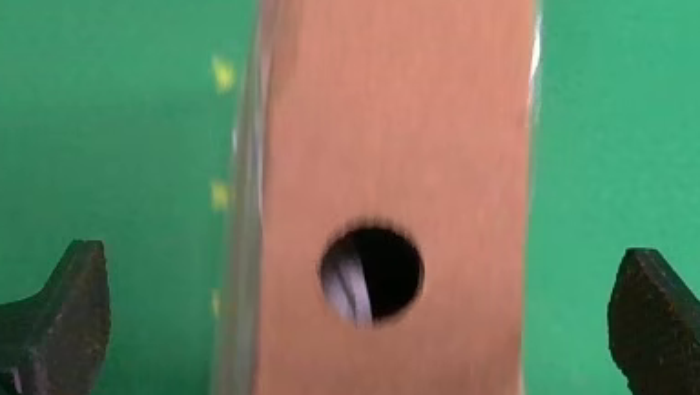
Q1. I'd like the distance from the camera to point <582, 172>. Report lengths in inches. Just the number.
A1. 19.2

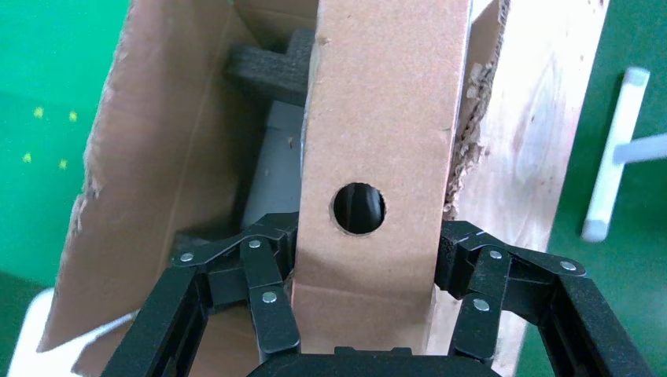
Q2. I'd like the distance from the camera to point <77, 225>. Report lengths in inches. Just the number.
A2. 11.2

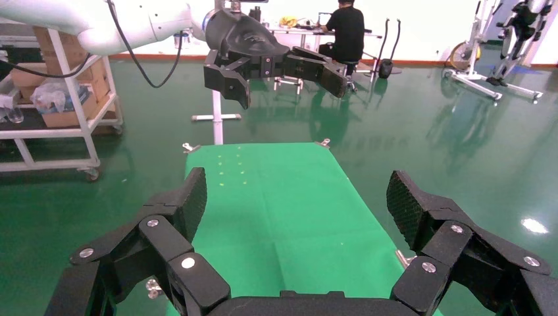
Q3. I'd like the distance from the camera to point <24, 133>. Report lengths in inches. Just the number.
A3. 77.1

